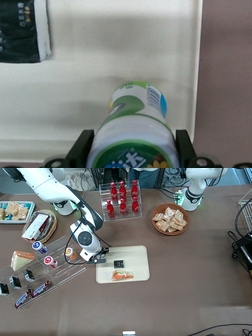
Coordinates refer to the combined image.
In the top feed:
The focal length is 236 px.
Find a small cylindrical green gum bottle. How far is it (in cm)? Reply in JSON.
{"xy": [133, 155], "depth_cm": 12.9}
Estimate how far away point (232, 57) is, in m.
0.22
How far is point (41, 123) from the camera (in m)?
0.24
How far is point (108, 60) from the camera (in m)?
0.22
